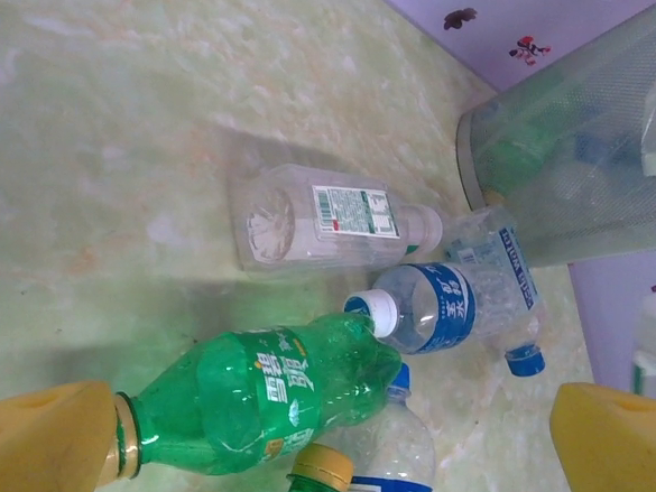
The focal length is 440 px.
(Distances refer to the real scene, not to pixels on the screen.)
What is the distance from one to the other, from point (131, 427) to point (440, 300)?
194mm

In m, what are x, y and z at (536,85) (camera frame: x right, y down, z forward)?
(0.216, -0.166, 0.451)

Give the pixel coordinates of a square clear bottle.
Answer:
(326,211)

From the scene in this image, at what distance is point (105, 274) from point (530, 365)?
0.37 m

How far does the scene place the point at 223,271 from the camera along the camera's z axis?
252 mm

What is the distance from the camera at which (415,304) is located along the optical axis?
28.3 cm

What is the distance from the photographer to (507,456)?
411mm

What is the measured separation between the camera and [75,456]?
0.264ft

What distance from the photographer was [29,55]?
207 mm

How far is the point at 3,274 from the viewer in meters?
0.18

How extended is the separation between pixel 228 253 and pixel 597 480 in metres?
0.21

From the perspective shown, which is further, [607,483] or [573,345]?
[573,345]

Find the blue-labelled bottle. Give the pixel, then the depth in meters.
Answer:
[450,300], 0.291 meters

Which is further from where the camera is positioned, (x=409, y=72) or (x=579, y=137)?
(x=409, y=72)

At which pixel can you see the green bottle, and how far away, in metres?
[260, 401], 0.182 metres

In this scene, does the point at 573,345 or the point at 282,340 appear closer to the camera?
the point at 282,340

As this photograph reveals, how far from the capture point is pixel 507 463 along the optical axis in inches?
16.07

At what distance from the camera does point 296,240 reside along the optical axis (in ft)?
0.75

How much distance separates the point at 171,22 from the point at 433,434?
0.35 m

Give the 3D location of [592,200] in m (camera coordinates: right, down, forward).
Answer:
(0.246, -0.043, 0.406)
